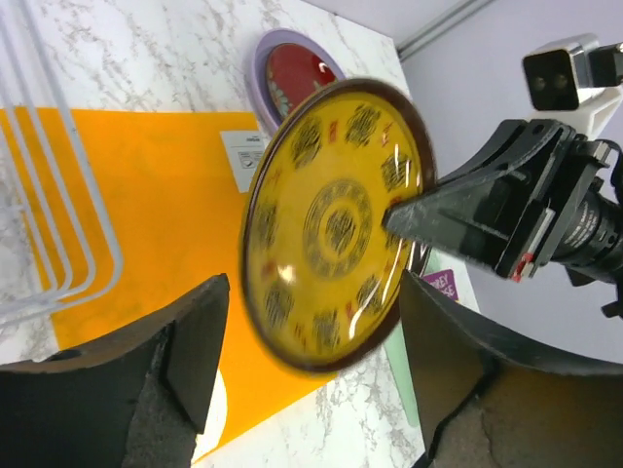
Prompt: Which side would I find the dark red plate at [297, 73] on relative to my fingers, left or right?
Response: left

Prompt: In the photo, does the lavender plate at [253, 80] appear to the left of the hand?
Response: yep

Prompt: The dark red plate at [297, 73] — depth (millimetres)? Just the number.
Response: 516

